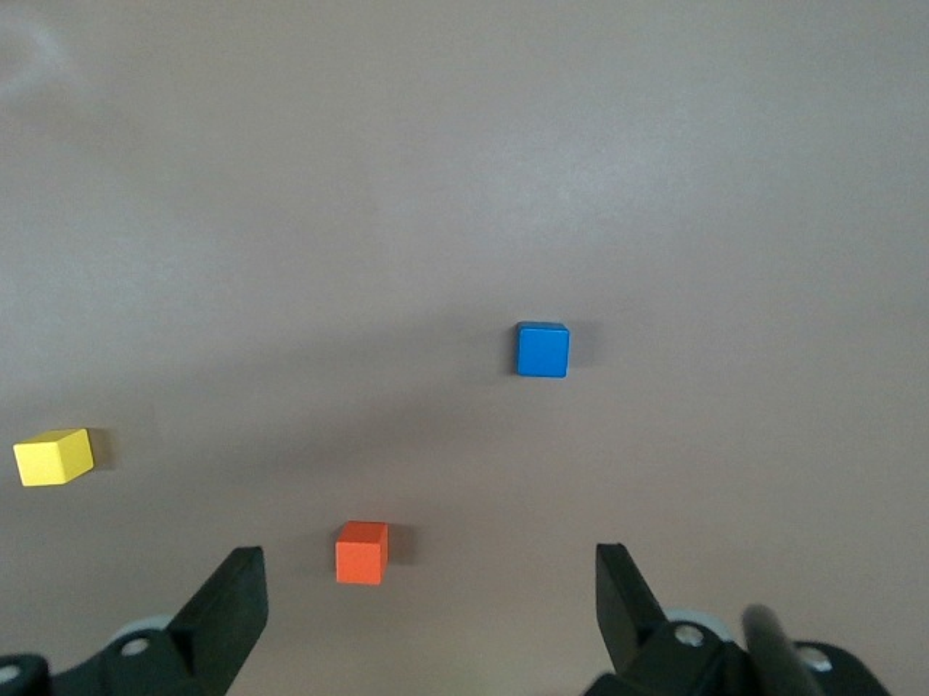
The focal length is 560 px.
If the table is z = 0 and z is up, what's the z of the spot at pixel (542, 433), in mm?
0 mm
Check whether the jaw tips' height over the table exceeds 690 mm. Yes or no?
no
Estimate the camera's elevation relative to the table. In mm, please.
600 mm
